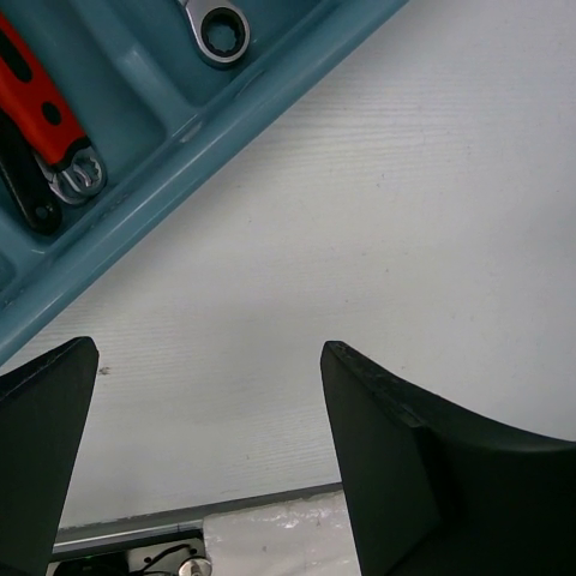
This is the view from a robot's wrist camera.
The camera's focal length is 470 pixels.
- How far forward along the gripper's axis does the tray at <135, 199> sit relative to the gripper's fingertips in centimetres?
- 10.5 cm
- In this picture, the tray at <135, 199> is left of the gripper or right?
- Left
